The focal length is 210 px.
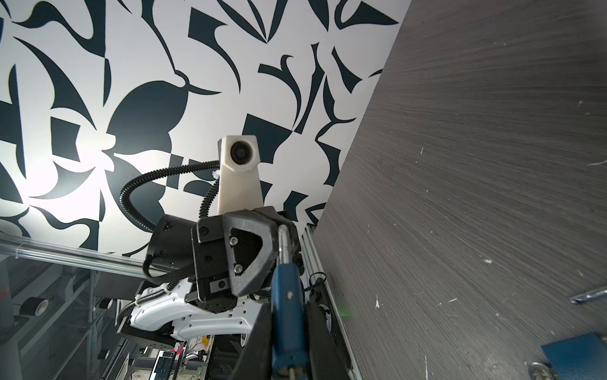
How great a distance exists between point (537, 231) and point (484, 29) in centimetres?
26.6

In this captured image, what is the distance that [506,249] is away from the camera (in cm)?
21.2

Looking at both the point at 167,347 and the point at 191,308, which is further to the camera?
the point at 167,347

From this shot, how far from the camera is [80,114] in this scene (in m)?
0.524

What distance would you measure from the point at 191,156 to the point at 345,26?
515 mm

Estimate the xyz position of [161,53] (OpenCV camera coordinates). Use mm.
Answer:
(-303, -306, 501)

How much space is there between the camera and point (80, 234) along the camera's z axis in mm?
646

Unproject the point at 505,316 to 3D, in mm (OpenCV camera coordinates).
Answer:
(203, 109, 200)

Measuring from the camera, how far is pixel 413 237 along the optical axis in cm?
31.7

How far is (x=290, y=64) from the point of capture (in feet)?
1.801

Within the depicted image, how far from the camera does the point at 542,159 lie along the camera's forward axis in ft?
0.668

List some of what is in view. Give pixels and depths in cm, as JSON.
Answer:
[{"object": "held padlock", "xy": [286, 283], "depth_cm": 9.2}]

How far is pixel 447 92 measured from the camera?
1.062 feet

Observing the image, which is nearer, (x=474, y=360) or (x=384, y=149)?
(x=474, y=360)

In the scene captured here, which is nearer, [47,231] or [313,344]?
[313,344]

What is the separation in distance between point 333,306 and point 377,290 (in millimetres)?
144

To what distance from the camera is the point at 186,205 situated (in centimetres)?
65.2

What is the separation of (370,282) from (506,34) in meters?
0.376
